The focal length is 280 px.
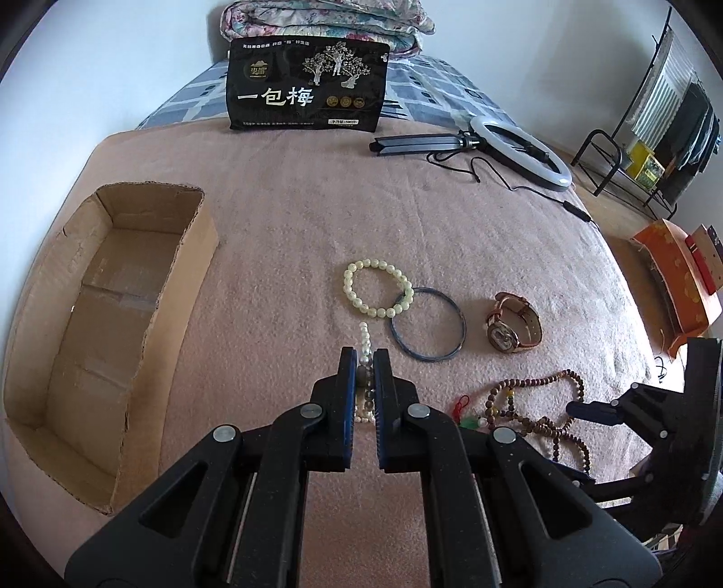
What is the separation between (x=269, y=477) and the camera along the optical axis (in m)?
0.053

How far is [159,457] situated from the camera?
0.447 ft

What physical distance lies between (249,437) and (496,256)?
0.993 feet

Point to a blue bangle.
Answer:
[428,324]

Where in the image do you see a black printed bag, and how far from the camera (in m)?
(307, 86), 0.328 m

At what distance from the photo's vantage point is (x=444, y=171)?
1.222 ft

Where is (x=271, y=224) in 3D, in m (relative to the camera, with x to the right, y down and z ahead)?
(-0.092, -0.061, 0.267)

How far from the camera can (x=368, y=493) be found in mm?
156

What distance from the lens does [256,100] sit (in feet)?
1.044

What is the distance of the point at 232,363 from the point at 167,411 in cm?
7.0

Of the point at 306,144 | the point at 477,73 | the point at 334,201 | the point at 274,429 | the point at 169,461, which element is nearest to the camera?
the point at 274,429

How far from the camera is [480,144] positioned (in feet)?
1.411

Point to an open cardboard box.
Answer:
(104, 326)

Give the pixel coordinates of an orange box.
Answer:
[678, 290]

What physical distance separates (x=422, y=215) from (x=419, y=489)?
27.5 cm

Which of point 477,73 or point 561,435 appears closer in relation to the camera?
point 561,435

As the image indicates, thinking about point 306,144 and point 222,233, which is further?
point 306,144

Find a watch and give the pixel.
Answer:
(513, 328)

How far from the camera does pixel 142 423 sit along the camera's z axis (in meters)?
0.116

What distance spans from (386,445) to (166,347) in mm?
169

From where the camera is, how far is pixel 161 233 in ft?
0.766

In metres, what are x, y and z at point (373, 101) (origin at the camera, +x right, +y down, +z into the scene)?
(0.016, -0.277, 0.355)

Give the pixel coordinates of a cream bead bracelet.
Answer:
(377, 290)
